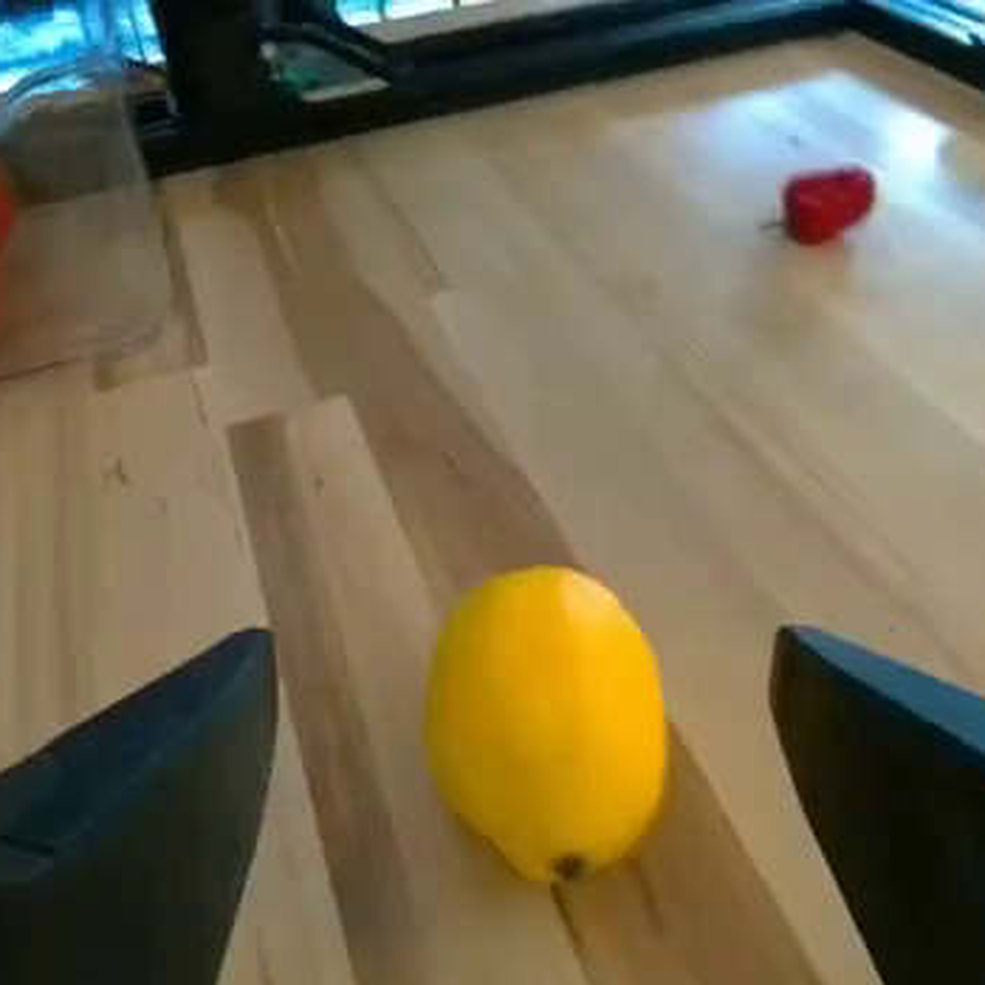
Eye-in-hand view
Can the hand, opened 7cm, get around the yellow lemon @ (x=546, y=723)? -> yes
Tell me the distance between the camera and the yellow lemon @ (x=546, y=723). Report lengths in centimetres. A rough figure will do. Number only. -> 18
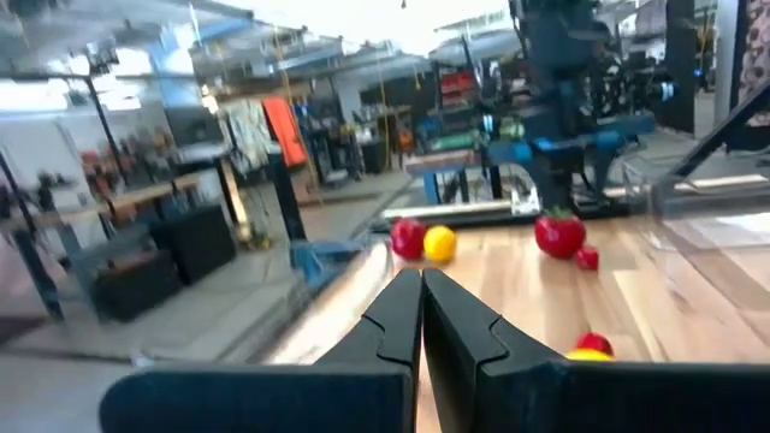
Can the hand, opened 2cm, get around the fruit @ (x=439, y=236)? -> no
Tell me the distance between the camera and the red tomato @ (x=560, y=232). Report lengths in centimetres. A rough figure will do. Number only. -> 54
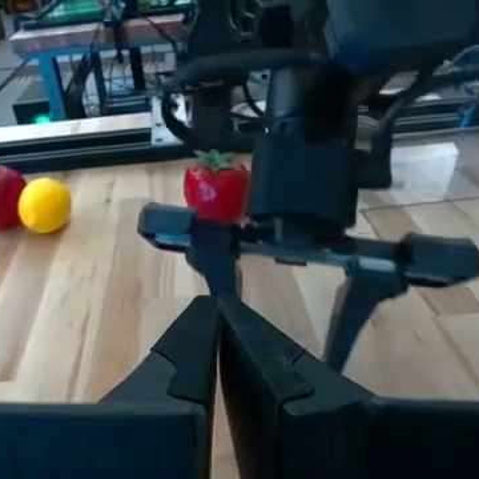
Tell me the distance between the camera and the fruit @ (x=45, y=197). Report lengths in centimetres. A rough figure will do. Number only. -> 44
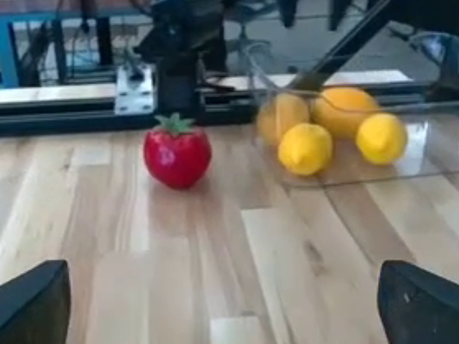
Tell me the distance between the camera and the tomato @ (x=176, y=150). Report lengths in centimetres. A rough figure will do. Number only. -> 52
